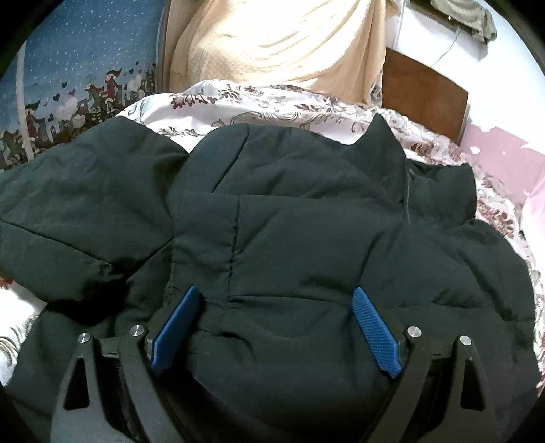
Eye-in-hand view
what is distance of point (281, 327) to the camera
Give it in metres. Close to 0.105 metres.
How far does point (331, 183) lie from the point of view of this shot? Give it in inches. Point (331, 183) sits about 7.5 inches away.
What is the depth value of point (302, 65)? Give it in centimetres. Roughly 74.4 centimetres from the viewpoint.
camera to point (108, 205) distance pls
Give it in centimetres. 12.2 centimetres.
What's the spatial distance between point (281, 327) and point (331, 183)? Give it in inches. It's about 5.5 inches.
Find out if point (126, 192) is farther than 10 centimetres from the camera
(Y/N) Y
